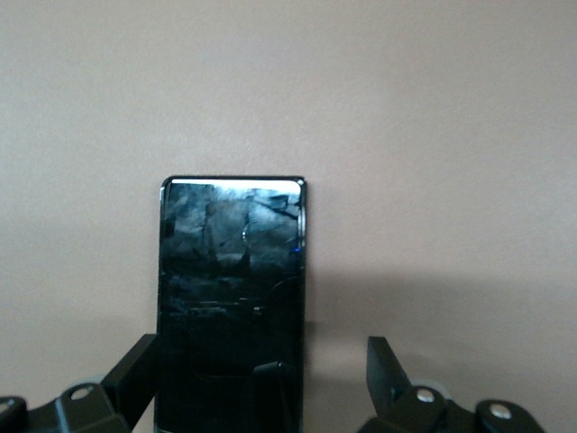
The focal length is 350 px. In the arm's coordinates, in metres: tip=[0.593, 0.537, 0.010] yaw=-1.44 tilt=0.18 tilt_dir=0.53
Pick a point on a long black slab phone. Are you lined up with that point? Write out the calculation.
Long black slab phone: pixel (232, 280)
Where the gripper would land: (268, 342)
Gap right in the image ≈ -0.018 m
Gap up in the image ≈ 0.030 m
Image right, in the arm's axes = (cos(yaw), sin(yaw)) = (cos(-1.44), sin(-1.44)) = (0.130, -0.991)
Image up, in the arm's axes = (-sin(yaw), cos(yaw)) = (0.991, 0.130)
Move = gap right × image right + gap up × image up = -0.018 × (0.130, -0.991) + 0.030 × (0.991, 0.130) = (0.027, 0.022) m
Target = tip + move = (0.593, 0.537) + (0.027, 0.022) = (0.620, 0.559) m
Distance to move = √(0.027² + 0.022²) = 0.035 m
Lined up (within 0.02 m)? 0.035 ≥ 0.02, so no
